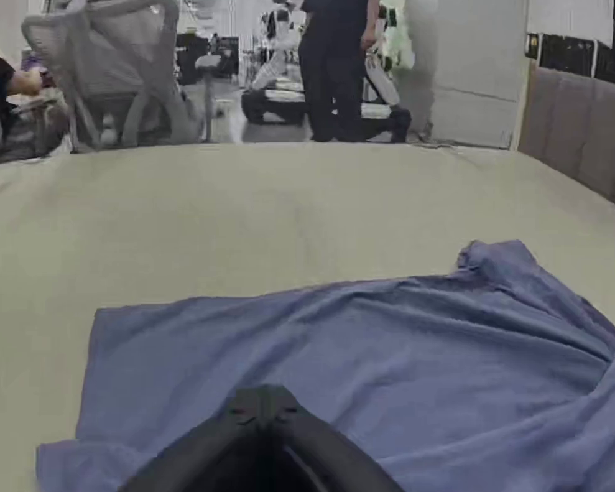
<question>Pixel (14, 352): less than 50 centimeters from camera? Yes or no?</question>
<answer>yes</answer>
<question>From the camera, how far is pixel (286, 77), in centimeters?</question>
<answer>about 364.5 centimeters</answer>
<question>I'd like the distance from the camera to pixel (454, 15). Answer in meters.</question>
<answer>about 2.557 meters</answer>
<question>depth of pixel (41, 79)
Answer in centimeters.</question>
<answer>about 110.2 centimeters</answer>
